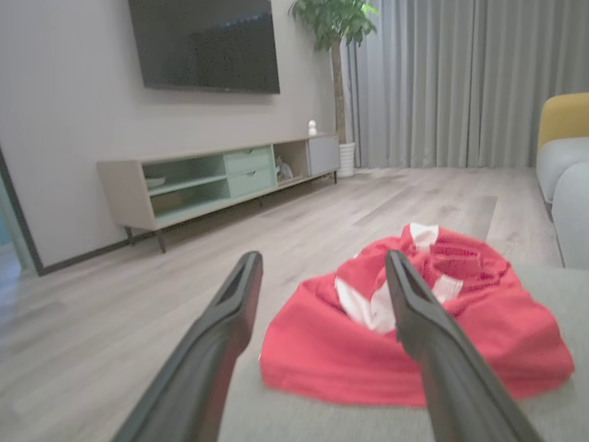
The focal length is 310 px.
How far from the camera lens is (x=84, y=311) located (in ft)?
4.12

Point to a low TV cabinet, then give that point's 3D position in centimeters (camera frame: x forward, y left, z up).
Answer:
[219, 177], at (203.0, 46.1, 27.0)

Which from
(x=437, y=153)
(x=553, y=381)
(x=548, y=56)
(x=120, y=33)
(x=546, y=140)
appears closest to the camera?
(x=553, y=381)

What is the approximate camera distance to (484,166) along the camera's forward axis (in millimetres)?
3235

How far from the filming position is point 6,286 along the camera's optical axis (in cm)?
157.8

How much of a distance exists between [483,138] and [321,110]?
174.8cm

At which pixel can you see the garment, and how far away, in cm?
[322, 351], 29.1 cm

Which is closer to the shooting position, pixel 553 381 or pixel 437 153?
pixel 553 381

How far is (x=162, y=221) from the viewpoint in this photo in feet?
5.67

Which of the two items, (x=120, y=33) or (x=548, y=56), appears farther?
(x=548, y=56)

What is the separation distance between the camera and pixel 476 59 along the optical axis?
3.05 metres

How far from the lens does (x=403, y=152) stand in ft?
12.15

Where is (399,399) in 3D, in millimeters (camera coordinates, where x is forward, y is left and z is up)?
(236, -84, -143)

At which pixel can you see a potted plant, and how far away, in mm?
[334,23], 2992 mm

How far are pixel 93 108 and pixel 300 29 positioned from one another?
2078mm

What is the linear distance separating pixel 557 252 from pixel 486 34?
2.75 metres

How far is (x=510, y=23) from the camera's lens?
2.81 metres

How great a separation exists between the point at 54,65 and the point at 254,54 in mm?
1332

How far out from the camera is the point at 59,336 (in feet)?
3.62

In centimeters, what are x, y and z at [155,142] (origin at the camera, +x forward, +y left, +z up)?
(203.5, 85.8, 48.2)
